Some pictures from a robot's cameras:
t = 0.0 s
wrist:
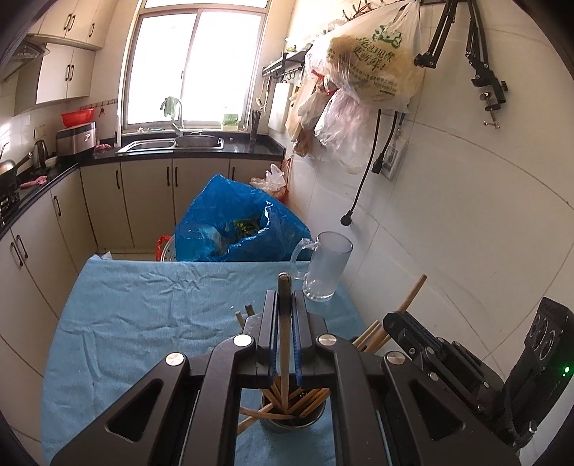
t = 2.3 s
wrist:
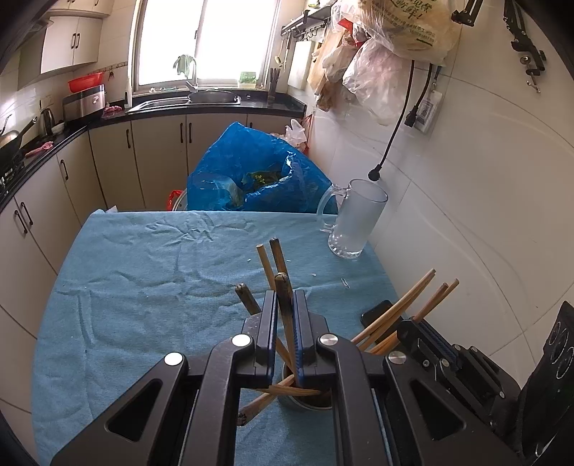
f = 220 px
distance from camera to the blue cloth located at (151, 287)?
approx. 317 millimeters

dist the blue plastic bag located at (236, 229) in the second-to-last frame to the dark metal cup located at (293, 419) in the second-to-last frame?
approx. 685 millimeters

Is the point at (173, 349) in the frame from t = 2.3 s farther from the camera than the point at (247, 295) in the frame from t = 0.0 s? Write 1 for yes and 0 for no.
0

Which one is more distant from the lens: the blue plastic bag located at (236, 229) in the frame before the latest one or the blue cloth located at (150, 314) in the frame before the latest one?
the blue plastic bag

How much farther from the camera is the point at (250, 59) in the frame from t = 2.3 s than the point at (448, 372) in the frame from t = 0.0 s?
1229 millimeters

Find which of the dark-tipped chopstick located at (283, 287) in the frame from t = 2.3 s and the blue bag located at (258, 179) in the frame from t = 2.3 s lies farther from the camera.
the blue bag

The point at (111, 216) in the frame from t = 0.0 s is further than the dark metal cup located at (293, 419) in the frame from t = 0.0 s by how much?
approx. 989 millimeters

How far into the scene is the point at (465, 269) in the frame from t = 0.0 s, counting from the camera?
approx. 324 millimeters

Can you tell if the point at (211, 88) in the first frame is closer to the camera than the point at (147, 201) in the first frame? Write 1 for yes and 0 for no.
0

